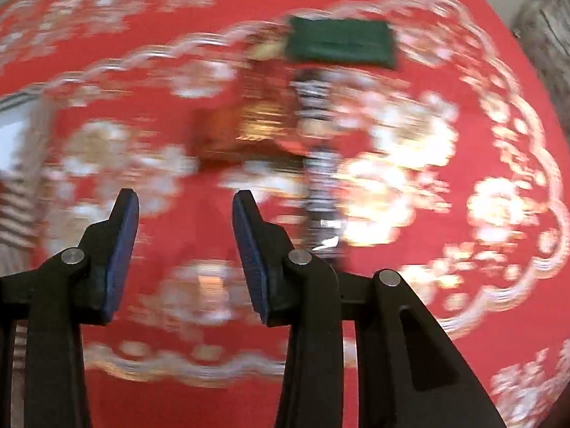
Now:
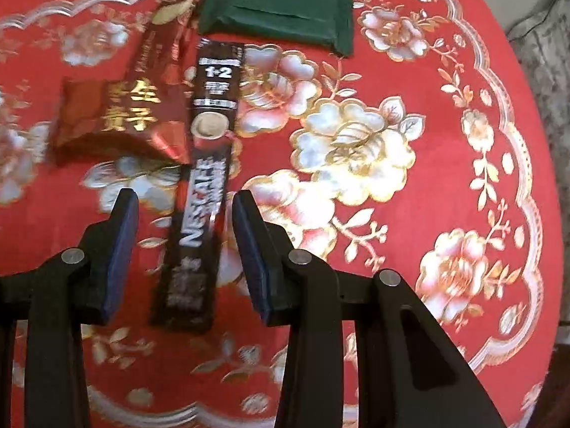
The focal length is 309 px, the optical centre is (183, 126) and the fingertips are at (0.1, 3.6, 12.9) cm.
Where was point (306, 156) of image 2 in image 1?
[380, 141]
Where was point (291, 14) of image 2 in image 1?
[353, 43]
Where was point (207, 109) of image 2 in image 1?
[311, 118]
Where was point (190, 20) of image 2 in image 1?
[283, 55]
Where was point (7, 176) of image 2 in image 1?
[149, 193]
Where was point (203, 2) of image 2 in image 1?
[288, 41]
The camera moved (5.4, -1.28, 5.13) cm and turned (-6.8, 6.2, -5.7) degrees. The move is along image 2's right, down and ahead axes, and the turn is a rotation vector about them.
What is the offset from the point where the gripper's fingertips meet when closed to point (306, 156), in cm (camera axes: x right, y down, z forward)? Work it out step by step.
In image 1: (380, 141)
Lens distortion: too large to triangulate
Estimated depth ≈ 13.6 cm
Right of the camera ≈ 5.7 cm
Down from the camera ≈ 1.4 cm
From the fingertips = (right, down, depth) - fingertips = (5.7, 1.4, 13.6) - (0.1, 3.6, 12.9) = (5.6, -2.2, 0.7) cm
If I closed now, would that point be between the fingertips? no
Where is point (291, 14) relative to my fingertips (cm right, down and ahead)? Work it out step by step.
In image 1: (353, 43)
Lens distortion: too large to triangulate
Estimated depth ≈ 16.5 cm
Right of the camera ≈ 6.3 cm
Down from the camera ≈ -6.5 cm
From the fingertips = (right, down, depth) - fingertips = (6.3, -6.5, 16.5) - (0.1, 3.6, 12.9) = (6.2, -10.1, 3.6) cm
If I closed now, would that point be between the fingertips? no
